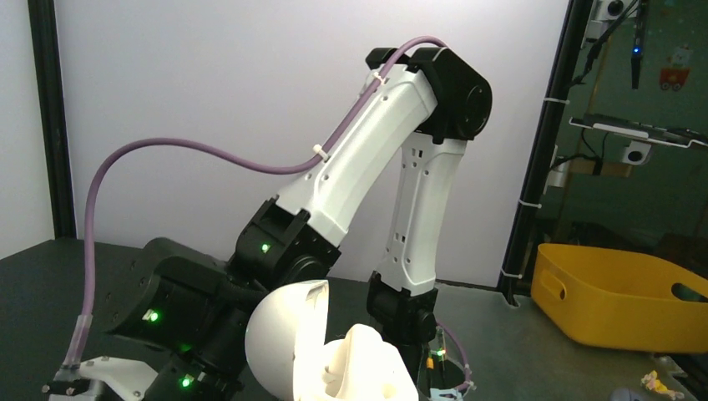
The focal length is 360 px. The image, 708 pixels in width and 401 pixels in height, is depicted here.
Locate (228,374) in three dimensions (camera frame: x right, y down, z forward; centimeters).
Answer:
(-10.2, 13.6, 28.7)

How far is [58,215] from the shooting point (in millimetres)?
811

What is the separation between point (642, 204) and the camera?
216.1 cm

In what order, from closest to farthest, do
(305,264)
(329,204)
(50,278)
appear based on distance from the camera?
(305,264) < (329,204) < (50,278)

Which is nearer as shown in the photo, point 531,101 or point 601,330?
point 601,330

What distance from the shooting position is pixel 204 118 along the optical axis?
2.499 feet

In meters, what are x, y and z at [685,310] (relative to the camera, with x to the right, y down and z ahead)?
(0.553, 0.180, 0.604)

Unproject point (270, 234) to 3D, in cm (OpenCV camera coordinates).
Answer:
(-7.3, 2.6, 30.7)

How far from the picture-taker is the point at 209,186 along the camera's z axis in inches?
31.43

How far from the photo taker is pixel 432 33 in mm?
692

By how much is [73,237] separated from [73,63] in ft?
1.273

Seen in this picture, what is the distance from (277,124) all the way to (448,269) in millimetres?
490

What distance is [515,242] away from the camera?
0.767m

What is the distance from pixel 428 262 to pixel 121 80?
0.734 metres

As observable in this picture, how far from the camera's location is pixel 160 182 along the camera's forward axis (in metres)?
0.803

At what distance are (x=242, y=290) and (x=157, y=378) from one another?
100 millimetres

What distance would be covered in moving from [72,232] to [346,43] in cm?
75.8

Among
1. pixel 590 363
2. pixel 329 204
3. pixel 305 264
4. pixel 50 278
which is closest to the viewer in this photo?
pixel 305 264

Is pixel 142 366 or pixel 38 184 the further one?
pixel 38 184

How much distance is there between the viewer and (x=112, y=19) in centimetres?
72.2

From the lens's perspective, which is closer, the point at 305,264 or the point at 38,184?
the point at 305,264

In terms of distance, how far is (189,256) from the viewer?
0.857 feet

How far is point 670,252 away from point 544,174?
7.241 feet
